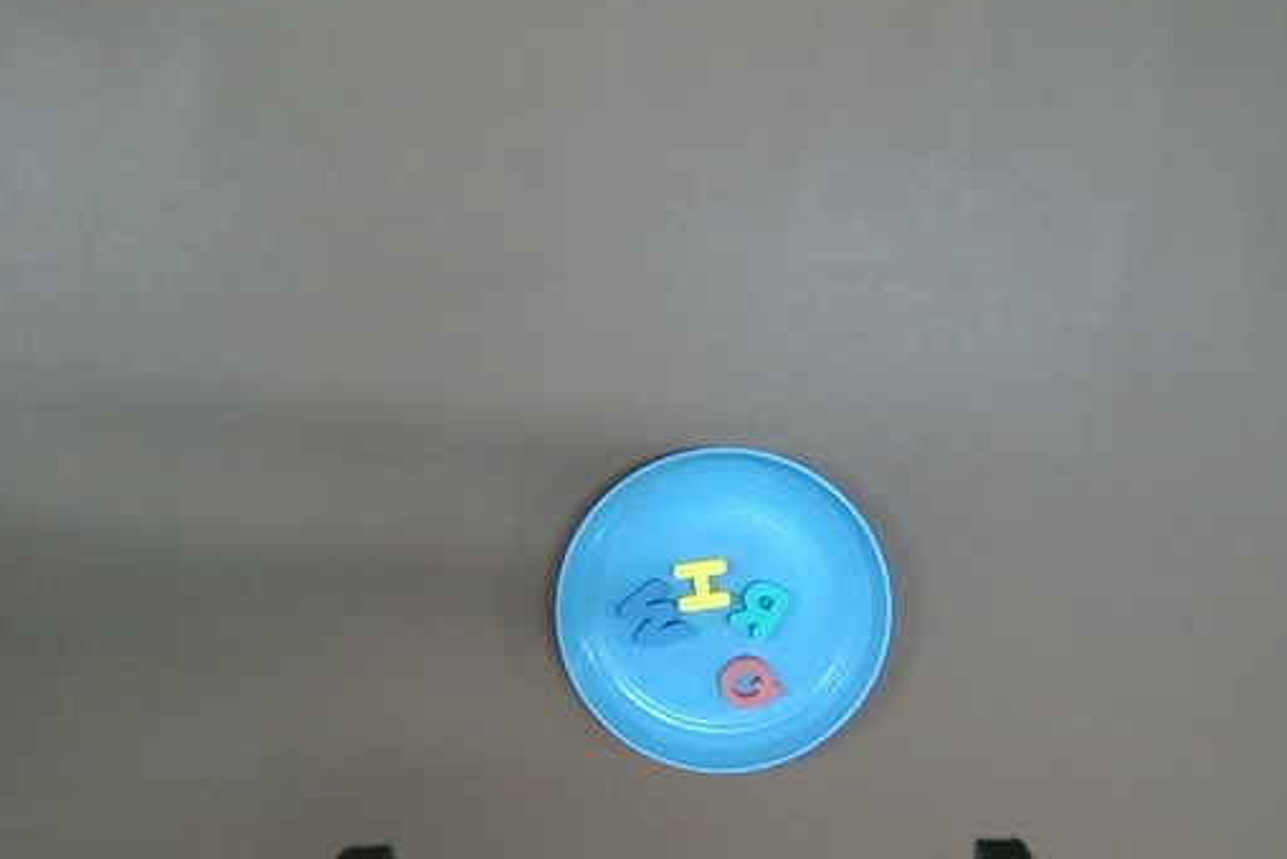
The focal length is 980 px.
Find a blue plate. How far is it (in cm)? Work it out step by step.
Pixel: (723, 594)
Endpoints: (558, 610), (890, 610)
Size in the image = 890 - 558 = 332 px
Physical size: about 19.5 cm
Depth = focal length * physical size / size in the image = 980 * 19.5 / 332 = 57.6 cm
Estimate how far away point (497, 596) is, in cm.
59.4
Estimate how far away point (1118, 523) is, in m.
0.596
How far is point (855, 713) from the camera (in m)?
0.610
